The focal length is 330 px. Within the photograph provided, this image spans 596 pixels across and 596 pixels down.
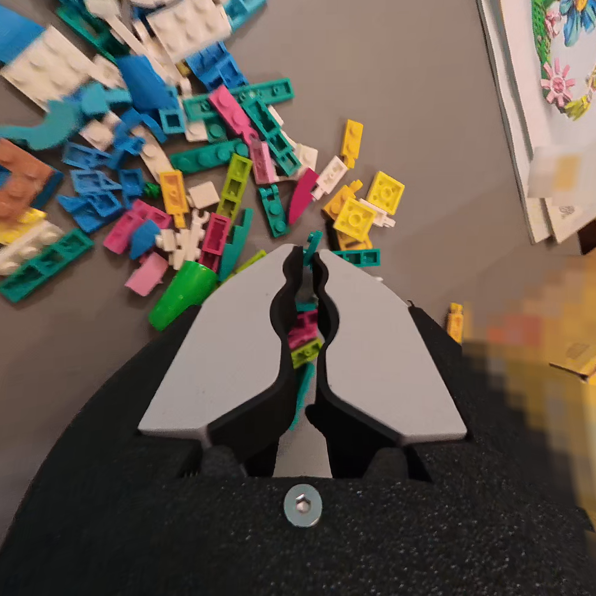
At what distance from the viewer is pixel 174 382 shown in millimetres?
74

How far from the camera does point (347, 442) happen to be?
0.243ft

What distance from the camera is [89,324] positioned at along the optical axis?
0.439ft

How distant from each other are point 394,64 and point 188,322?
157 mm

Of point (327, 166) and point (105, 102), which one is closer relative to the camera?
point (105, 102)

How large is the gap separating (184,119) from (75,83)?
37 millimetres

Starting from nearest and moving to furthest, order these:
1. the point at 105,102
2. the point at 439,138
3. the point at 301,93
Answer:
1. the point at 105,102
2. the point at 301,93
3. the point at 439,138

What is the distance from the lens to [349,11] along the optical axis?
0.14m

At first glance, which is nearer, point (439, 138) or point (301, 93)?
point (301, 93)

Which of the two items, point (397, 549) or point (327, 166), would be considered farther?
point (327, 166)

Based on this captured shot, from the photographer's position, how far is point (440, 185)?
17.4cm

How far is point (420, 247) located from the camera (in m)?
0.18

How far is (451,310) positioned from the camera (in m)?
0.19

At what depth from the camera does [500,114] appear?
0.589 ft

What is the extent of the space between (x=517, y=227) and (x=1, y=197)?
248 mm

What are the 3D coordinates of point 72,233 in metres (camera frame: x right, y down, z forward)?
(-0.082, -0.024, 0.122)

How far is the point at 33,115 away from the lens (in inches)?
4.56

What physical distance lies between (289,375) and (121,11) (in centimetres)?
14.1

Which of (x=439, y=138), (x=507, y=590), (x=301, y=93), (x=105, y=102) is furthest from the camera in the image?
(x=439, y=138)

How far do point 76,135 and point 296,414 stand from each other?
0.15 metres

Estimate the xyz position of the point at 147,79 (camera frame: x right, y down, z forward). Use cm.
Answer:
(-5.2, -7.7, 11.3)

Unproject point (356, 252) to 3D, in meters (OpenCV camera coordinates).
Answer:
(0.029, -0.023, 0.157)

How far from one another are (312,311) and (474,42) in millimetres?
168
